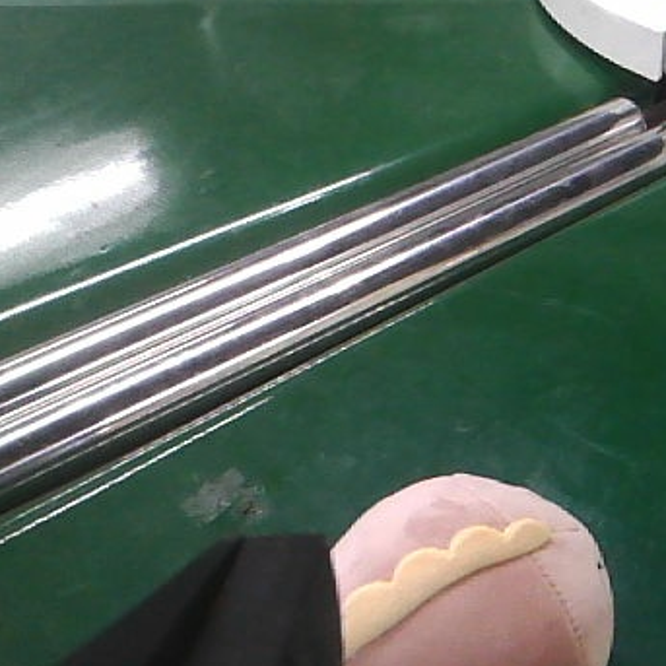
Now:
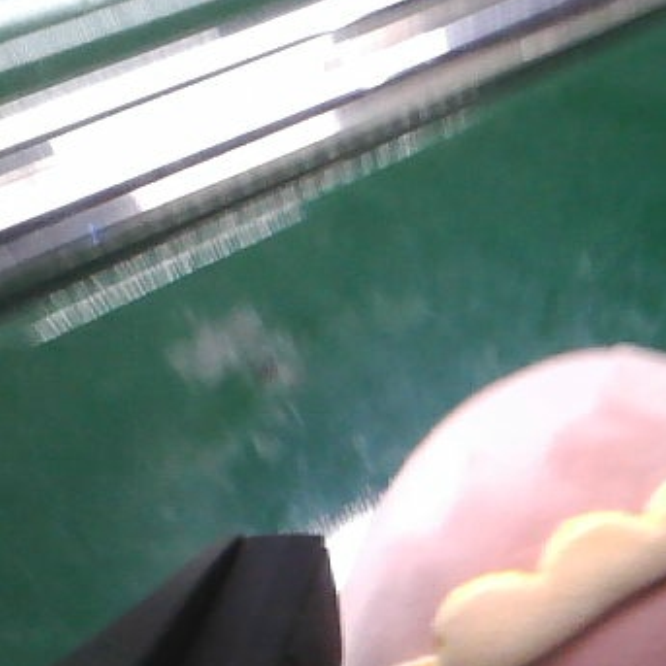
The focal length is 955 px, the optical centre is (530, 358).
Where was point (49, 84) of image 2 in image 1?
[87, 321]
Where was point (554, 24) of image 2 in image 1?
[444, 257]
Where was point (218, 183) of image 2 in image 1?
[212, 383]
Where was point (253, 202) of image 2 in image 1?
[236, 396]
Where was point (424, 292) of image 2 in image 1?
[352, 450]
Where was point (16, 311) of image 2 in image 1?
[74, 481]
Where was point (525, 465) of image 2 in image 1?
[391, 534]
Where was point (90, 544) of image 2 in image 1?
hidden
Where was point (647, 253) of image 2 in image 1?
[501, 415]
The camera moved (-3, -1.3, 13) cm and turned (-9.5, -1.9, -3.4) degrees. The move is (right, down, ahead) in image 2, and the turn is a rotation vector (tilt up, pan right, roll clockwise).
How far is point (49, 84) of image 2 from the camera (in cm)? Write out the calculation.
Match in image 1: (87, 321)
Lens distortion: small
Corrected for the turn = (87, 321) rotated by (9.5, 1.9, 3.4) degrees = (123, 136)
Shift in x = 123 - 49 = 74 px
Pixels from centre = 123 - 530 = -407 px
Depth = (focal length * move right - pixels from centre * move ahead) / shift = (955 * (-3) - (-407) * 13) / 74 = (-2865 - (-5291)) / 74 = 2426 / 74 = 32.8 cm
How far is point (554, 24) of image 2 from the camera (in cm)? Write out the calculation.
Match in image 1: (444, 257)
Lens distortion: small
Corrected for the turn = (444, 257) rotated by (9.5, 1.9, 3.4) degrees = (485, 89)
Shift in x = 485 - 554 = -69 px
Pixels from centre = 485 - 530 = -45 px
Depth = (focal length * move right - pixels from centre * move ahead) / shift = (955 * (-3) - (-45) * 13) / (-69) = (-2865 - (-585)) / (-69) = -2280 / (-69) = 33.0 cm
